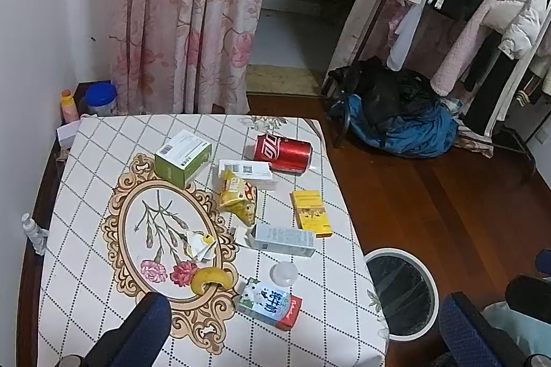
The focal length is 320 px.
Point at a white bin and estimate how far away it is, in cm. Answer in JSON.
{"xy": [400, 296], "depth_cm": 87.1}
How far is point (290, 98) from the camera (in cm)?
157.8
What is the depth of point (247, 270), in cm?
50.3
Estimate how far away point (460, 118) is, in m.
1.45
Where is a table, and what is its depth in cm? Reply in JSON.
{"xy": [100, 316], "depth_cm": 38.4}
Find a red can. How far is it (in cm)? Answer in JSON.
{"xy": [284, 153], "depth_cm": 61.3}
